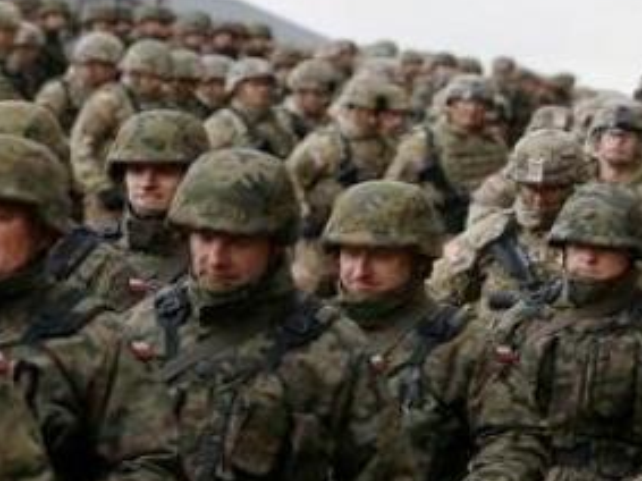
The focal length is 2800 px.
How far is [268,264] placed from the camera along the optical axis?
7.50 m

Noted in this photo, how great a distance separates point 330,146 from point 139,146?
276 inches

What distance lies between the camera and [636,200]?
977 centimetres

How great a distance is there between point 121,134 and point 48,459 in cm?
364

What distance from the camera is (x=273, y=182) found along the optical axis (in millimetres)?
7528

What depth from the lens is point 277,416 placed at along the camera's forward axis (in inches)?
287

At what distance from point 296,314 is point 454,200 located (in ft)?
31.4

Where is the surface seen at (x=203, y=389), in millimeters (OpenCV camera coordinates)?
(-307, 388, 7343)

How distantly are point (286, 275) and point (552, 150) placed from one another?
3.76 meters

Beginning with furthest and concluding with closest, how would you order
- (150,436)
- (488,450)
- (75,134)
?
1. (75,134)
2. (488,450)
3. (150,436)

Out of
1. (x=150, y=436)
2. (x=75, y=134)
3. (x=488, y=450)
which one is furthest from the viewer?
(x=75, y=134)

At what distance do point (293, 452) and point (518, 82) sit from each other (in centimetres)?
2358

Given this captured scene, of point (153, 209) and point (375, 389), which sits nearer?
point (375, 389)

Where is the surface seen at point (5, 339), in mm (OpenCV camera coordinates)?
(-759, 239, 6817)

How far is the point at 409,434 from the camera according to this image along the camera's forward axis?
8.51 meters

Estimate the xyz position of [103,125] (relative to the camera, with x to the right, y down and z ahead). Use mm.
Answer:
(-1203, -634, 15660)

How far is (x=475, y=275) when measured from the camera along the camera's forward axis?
11.1 meters

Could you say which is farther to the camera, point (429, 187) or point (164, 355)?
point (429, 187)

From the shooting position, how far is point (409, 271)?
8.57m

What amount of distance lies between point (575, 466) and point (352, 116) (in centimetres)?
788

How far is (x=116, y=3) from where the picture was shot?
29734 mm

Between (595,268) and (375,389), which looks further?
(595,268)

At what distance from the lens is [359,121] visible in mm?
17202
